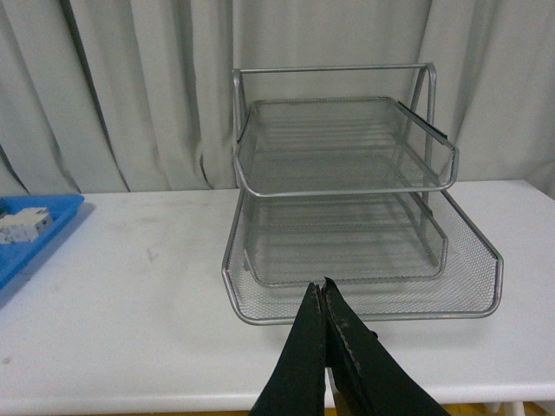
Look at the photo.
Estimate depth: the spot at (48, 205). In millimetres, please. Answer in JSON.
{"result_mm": 686}
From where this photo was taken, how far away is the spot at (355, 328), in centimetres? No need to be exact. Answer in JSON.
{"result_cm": 8}
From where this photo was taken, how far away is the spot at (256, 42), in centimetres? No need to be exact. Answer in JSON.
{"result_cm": 59}
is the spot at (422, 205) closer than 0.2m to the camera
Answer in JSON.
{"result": false}
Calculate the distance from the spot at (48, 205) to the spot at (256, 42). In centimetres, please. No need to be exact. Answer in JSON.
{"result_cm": 52}
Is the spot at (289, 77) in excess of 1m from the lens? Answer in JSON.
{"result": false}
